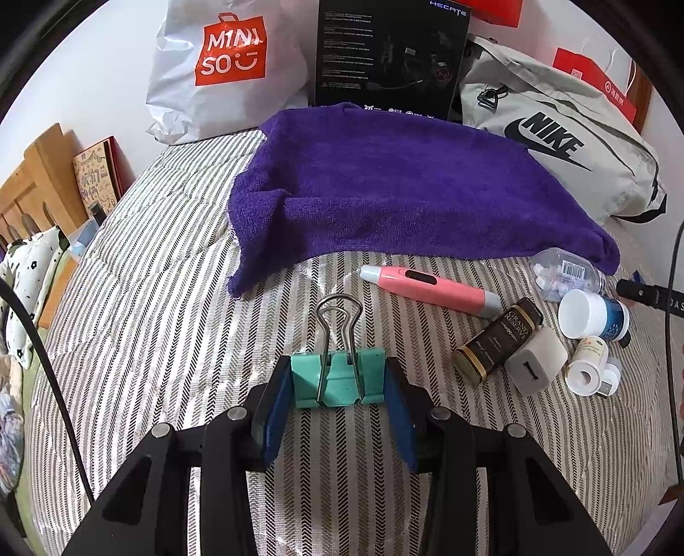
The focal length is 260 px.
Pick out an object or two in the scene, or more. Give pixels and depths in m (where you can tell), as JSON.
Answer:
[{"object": "white square plug charger", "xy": [536, 362], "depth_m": 0.103}, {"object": "orange square", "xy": [222, 64]}, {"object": "blue label", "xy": [613, 318]}, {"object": "grey-and-white striped quilt", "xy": [170, 299], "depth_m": 0.140}, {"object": "mint-green metal binder clip", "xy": [337, 378], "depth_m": 0.108}, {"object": "tall black box", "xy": [389, 56]}]

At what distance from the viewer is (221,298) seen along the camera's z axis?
142mm

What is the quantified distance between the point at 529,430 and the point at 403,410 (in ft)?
0.302

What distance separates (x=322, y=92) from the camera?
0.966 ft

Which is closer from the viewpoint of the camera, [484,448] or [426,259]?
[484,448]

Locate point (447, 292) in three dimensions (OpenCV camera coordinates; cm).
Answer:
(6.0, -0.3, 13.7)

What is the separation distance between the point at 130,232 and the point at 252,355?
0.586 feet

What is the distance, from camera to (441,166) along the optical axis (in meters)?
0.242

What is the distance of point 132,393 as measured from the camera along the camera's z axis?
0.104 m

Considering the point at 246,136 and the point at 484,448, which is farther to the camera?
the point at 246,136

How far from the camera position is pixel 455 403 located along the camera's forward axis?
0.369ft

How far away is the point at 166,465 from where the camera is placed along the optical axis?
0.159 feet

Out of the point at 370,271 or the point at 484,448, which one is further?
the point at 370,271

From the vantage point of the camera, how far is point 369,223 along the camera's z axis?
0.149m

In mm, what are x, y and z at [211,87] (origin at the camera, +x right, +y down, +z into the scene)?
(-151, -250, 211)

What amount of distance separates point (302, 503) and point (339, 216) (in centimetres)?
14.5

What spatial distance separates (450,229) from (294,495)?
0.549 feet

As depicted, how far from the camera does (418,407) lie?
7.8 cm
